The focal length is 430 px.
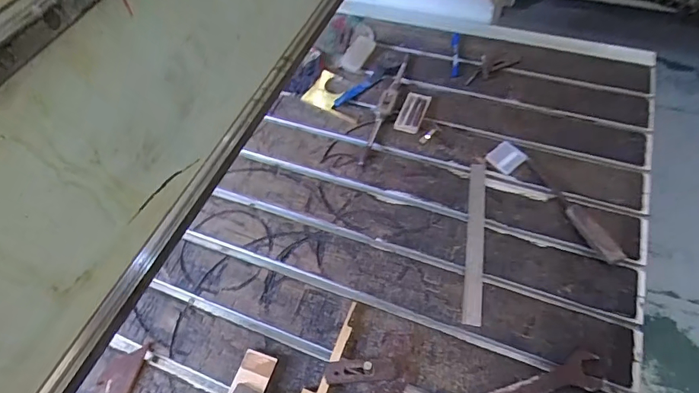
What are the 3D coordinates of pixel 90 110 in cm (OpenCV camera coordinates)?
(-17.5, -5.8, 28.9)

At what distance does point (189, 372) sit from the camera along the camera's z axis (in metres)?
0.63

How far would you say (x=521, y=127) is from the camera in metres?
0.85

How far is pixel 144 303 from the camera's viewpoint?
0.69 meters

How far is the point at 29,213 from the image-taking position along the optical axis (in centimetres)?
26.8

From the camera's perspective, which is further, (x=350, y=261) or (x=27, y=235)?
(x=350, y=261)

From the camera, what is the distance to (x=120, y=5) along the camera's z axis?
28.7 centimetres

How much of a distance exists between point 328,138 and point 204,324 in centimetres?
41.0

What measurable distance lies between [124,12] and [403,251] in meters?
0.54

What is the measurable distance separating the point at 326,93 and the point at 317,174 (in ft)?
0.69

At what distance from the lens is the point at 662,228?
1.49 m

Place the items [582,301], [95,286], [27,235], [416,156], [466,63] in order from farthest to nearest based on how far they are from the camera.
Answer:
[466,63], [416,156], [582,301], [95,286], [27,235]

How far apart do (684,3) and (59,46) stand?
87.42 inches

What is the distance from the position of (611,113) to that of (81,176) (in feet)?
3.00

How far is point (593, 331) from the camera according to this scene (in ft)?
2.02

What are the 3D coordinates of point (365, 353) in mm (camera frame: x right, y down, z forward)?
(23, 230, 623)

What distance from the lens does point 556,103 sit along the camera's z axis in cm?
88.4

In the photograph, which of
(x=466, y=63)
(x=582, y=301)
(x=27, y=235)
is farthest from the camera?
(x=466, y=63)

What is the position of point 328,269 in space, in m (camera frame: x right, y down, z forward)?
(-0.035, 0.120, 0.706)

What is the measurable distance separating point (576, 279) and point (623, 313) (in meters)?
0.07

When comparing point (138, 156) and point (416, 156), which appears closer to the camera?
point (138, 156)

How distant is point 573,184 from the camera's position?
2.505 ft

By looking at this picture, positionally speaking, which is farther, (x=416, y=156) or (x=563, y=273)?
(x=416, y=156)
